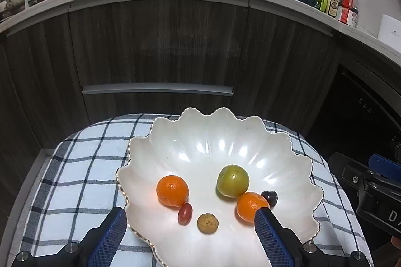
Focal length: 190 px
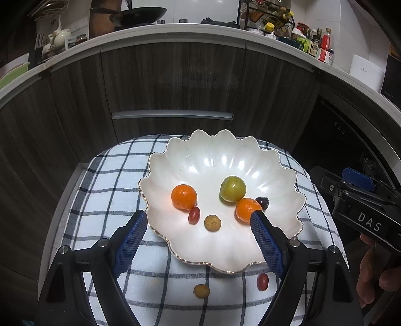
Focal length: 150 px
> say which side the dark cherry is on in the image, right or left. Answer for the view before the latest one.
right
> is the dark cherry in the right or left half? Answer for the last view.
right
